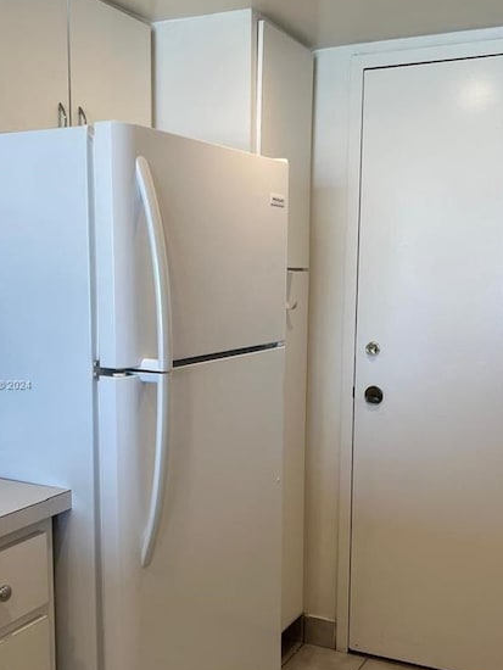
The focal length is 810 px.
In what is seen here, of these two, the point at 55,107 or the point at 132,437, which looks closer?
the point at 132,437

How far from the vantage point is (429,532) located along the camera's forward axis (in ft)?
9.29

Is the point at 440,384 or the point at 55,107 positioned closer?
the point at 55,107

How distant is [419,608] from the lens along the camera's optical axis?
287cm

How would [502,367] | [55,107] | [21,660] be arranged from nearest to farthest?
[21,660] < [55,107] < [502,367]

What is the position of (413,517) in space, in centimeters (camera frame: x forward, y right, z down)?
(285, 58, 65)

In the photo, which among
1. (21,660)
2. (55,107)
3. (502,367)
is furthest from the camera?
(502,367)

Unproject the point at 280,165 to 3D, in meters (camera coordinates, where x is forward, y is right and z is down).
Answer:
(2.29, 0.08, -0.47)

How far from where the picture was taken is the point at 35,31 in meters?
2.13

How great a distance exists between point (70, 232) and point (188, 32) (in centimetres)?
113

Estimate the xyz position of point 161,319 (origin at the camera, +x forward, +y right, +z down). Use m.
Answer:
(1.75, -0.19, -0.03)

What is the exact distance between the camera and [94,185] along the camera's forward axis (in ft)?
5.62

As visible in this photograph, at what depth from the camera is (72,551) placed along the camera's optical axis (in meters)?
1.80

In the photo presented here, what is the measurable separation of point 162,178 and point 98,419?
0.54m

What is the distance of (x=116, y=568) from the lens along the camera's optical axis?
5.73ft

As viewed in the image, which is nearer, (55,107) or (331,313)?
(55,107)

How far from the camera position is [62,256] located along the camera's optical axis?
5.78 feet

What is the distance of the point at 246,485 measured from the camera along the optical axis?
219 centimetres

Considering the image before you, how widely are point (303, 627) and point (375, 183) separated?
5.55ft

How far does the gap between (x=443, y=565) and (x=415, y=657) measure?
381mm

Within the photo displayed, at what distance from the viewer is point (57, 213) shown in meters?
1.76

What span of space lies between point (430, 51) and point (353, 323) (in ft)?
3.10

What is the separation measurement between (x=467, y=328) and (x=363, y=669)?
129cm
